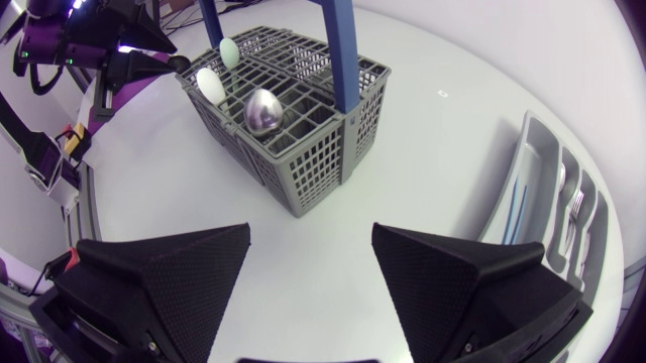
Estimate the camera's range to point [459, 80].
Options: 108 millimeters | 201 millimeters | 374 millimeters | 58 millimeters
374 millimeters
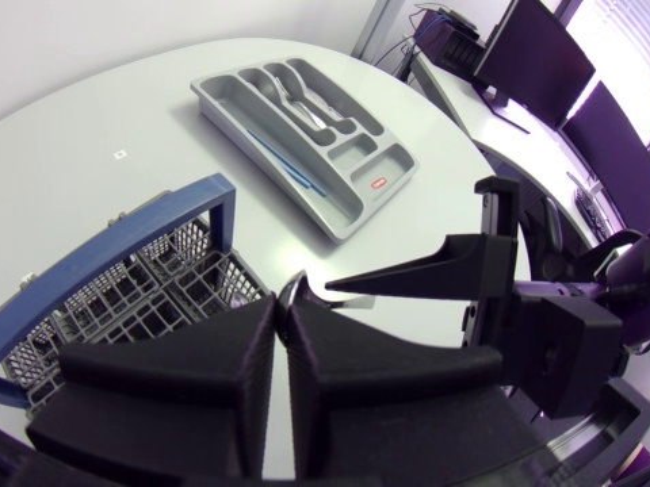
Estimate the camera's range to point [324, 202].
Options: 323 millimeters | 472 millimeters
472 millimeters
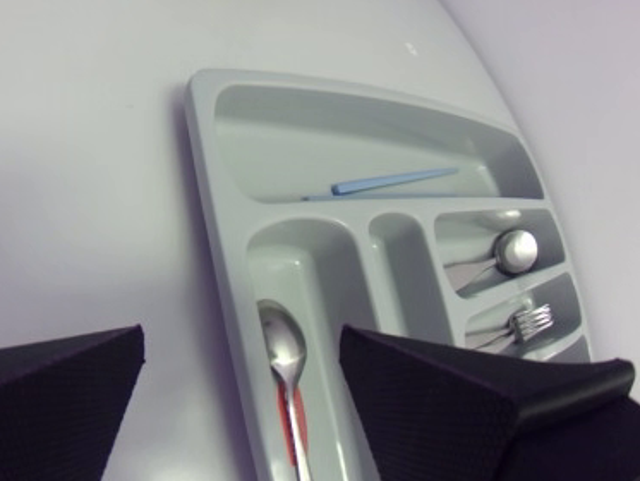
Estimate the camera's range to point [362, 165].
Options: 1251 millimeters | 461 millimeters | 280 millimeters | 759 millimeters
280 millimeters
